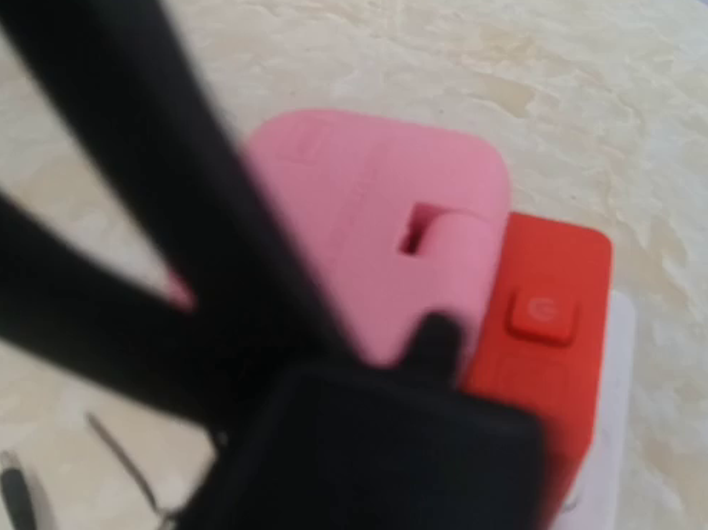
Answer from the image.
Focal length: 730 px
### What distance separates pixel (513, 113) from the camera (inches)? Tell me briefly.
Looking through the camera, pixel (513, 113) is about 13.3 inches away.

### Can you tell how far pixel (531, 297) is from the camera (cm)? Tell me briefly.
Pixel (531, 297) appears at a camera distance of 13.9 centimeters.

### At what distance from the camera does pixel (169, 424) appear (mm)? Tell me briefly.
Pixel (169, 424) has a depth from the camera of 221 millimeters.

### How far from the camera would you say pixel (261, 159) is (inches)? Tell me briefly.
In this image, the depth of pixel (261, 159) is roughly 5.8 inches.

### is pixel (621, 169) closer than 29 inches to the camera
yes

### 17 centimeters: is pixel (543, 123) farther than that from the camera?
yes

